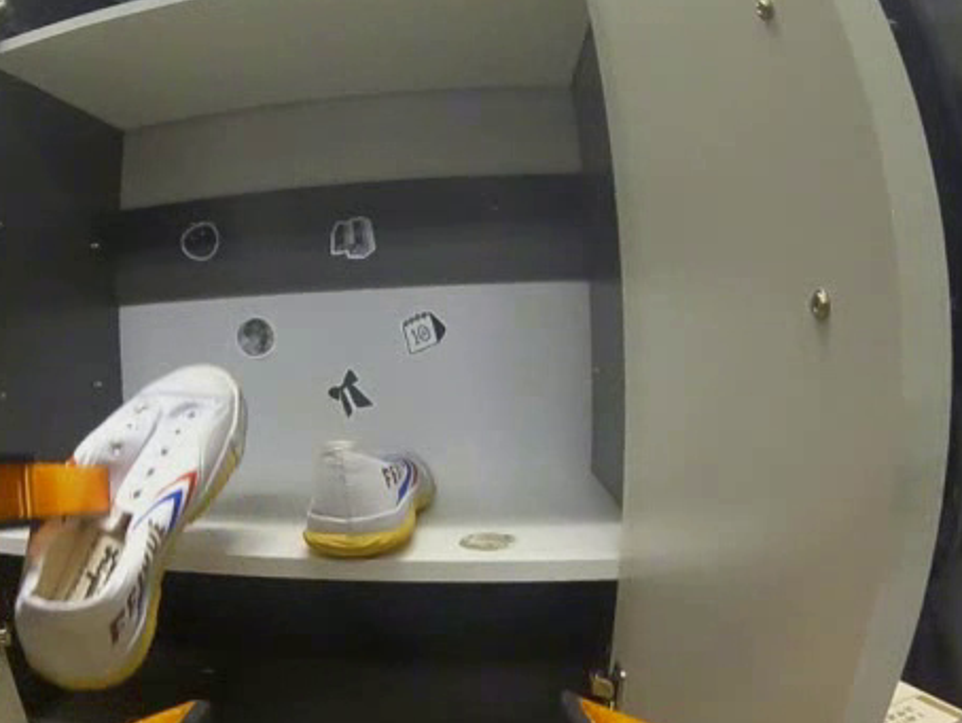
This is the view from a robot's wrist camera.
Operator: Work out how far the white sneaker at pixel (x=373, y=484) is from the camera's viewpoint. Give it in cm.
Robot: Approximately 40.0 cm.
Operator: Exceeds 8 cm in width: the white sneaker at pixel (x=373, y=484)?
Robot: no
